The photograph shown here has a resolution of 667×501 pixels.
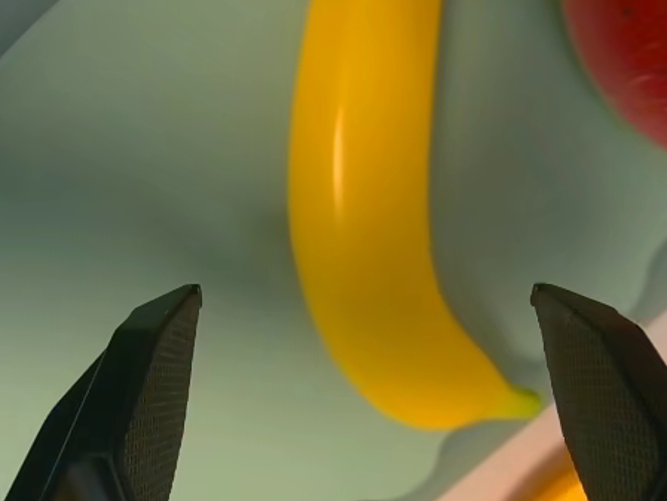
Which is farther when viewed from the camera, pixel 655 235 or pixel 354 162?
pixel 655 235

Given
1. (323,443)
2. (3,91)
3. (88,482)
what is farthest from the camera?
(323,443)

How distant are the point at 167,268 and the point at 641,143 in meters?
0.153

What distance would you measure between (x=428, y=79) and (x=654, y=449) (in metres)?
0.102

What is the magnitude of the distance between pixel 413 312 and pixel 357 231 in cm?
3.0

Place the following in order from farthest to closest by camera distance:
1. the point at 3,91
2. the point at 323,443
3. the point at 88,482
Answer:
the point at 323,443 → the point at 3,91 → the point at 88,482

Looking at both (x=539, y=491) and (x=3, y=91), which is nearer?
(x=3, y=91)

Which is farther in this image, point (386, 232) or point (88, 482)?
point (386, 232)

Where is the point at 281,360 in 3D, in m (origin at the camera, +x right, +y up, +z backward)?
(-0.016, -0.034, -0.181)

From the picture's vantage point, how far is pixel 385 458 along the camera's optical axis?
20.2 cm

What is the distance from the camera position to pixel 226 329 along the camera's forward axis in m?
0.174

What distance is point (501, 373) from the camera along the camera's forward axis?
203 millimetres

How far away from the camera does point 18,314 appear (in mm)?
159

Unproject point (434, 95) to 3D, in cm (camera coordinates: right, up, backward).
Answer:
(2.8, 4.3, -16.6)

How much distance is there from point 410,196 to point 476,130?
36mm

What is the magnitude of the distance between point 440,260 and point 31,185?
11.9 centimetres

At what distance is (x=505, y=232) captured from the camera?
187mm

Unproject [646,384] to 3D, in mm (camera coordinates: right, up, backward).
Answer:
(48, -20, -89)

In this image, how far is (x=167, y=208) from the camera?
0.160m

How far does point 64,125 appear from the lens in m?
0.148

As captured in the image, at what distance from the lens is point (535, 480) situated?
225 millimetres

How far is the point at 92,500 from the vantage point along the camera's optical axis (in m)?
0.077
